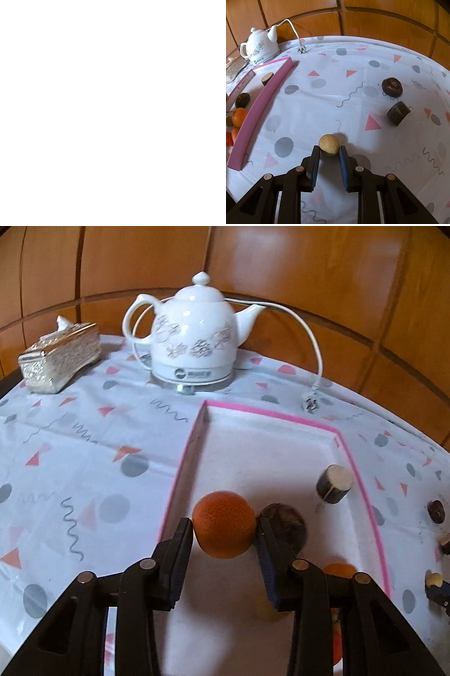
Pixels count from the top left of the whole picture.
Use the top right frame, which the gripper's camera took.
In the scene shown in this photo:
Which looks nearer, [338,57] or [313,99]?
[313,99]

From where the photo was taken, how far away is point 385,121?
0.500ft

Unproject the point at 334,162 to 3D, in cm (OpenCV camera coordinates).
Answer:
(-0.4, 6.1, 11.8)

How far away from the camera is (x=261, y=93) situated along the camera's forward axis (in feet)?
0.523

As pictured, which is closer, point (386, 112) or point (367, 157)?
point (367, 157)

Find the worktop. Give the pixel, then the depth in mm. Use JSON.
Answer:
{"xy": [314, 106], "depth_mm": 171}

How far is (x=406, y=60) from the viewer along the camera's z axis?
239 millimetres

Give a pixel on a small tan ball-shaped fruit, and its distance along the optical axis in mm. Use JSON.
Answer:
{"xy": [329, 145], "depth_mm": 111}

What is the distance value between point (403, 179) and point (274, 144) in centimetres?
18.8

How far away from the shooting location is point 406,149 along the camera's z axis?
0.123m

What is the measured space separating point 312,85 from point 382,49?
0.942ft

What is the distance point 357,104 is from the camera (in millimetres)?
174

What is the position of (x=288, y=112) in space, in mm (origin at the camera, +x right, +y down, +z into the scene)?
(-83, 0, 166)

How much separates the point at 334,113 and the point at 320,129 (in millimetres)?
33

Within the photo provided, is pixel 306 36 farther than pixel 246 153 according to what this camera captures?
Yes

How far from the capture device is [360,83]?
0.674ft

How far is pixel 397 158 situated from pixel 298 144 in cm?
13.7

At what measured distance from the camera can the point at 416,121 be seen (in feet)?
0.489

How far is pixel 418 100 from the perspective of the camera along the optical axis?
180 millimetres
